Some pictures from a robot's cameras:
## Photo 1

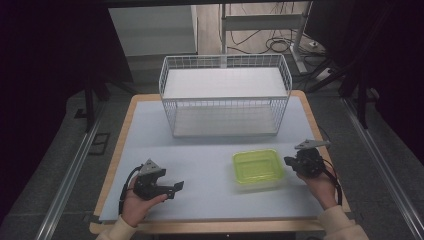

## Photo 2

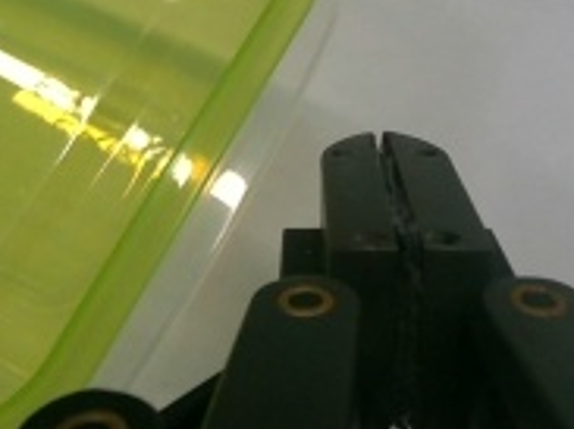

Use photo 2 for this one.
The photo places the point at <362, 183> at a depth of 9.5 centimetres.
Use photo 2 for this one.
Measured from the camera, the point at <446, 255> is 7.7 centimetres away.
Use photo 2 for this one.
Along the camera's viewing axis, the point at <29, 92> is 17.2 centimetres out.
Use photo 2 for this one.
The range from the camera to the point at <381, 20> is 17.2 centimetres.
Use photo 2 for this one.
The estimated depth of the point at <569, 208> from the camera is 15.3 centimetres.
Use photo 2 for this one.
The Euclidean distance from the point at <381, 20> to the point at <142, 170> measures 7.1 centimetres.
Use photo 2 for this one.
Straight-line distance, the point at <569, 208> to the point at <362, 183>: 8.0 centimetres.
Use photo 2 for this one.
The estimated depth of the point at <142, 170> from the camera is 16.3 centimetres.
